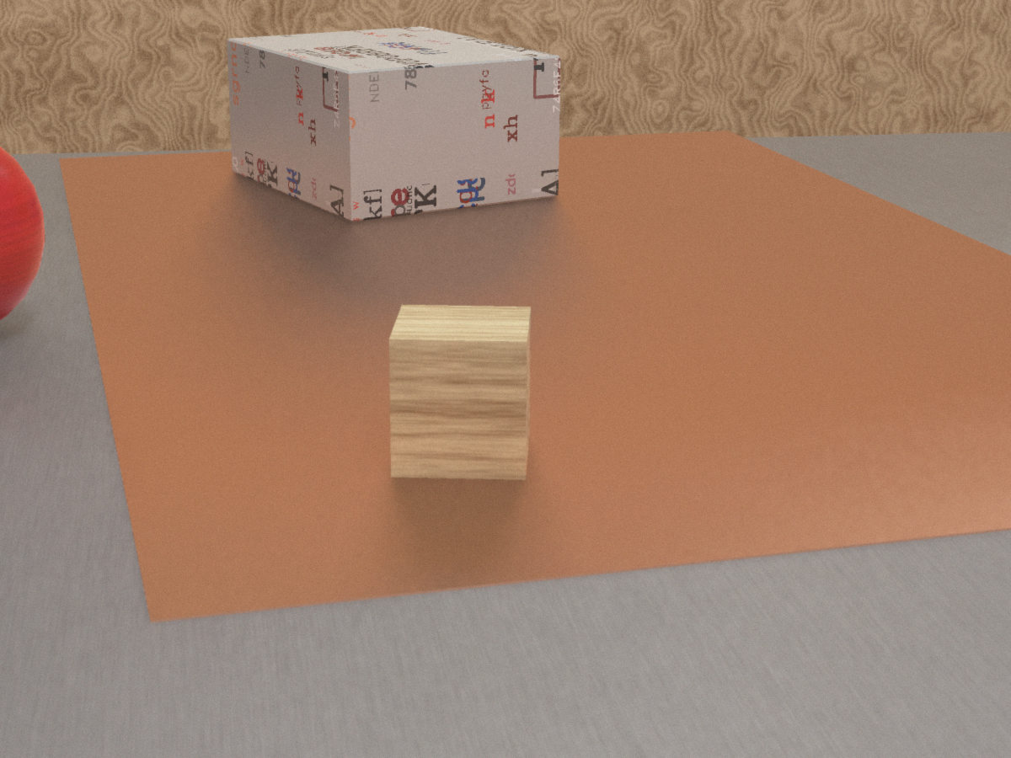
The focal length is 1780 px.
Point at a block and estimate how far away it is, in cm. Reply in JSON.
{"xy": [460, 392], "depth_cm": 40.1}
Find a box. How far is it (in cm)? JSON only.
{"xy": [394, 120], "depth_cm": 65.6}
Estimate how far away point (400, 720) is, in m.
0.300
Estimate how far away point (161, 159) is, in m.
0.772
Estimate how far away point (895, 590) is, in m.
0.352
